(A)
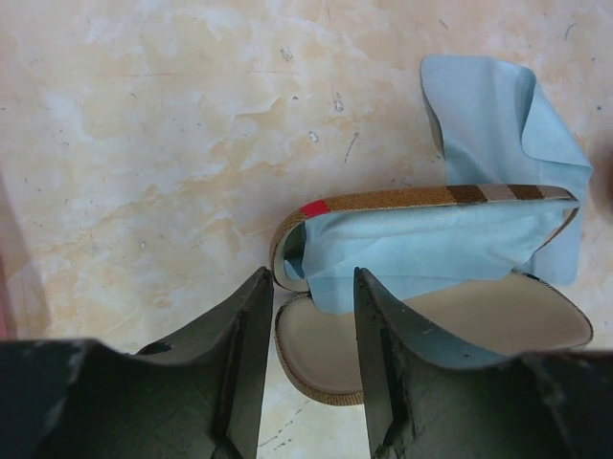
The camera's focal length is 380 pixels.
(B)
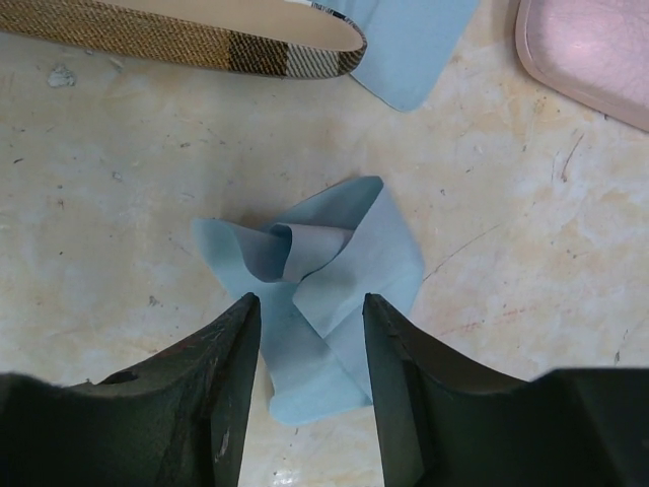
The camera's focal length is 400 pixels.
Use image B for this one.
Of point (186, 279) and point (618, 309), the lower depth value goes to point (186, 279).
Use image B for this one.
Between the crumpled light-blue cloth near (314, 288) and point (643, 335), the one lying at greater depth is point (643, 335).
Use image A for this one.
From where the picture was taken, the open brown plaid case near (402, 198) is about 15.6 cm away.
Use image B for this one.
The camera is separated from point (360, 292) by 16.6 cm.
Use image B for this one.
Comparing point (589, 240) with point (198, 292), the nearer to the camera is point (198, 292).
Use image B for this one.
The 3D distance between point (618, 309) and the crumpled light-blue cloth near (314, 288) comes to 19.7 cm.
